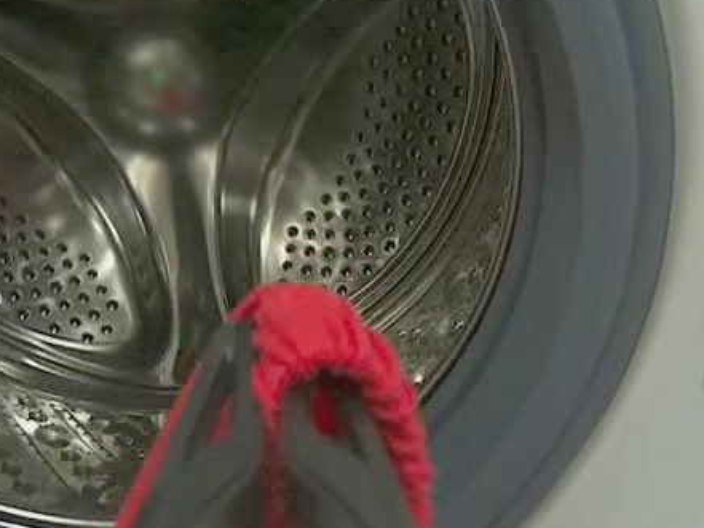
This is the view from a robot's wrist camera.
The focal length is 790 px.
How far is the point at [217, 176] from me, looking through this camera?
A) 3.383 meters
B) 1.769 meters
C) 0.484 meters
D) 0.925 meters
C
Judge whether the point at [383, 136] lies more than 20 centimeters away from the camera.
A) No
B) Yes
B
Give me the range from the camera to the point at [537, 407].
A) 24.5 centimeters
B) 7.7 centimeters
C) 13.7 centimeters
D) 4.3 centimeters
A
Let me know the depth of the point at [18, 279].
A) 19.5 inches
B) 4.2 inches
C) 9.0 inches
A
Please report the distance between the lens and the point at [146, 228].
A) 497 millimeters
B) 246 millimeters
A
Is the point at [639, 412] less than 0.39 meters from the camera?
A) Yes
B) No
A
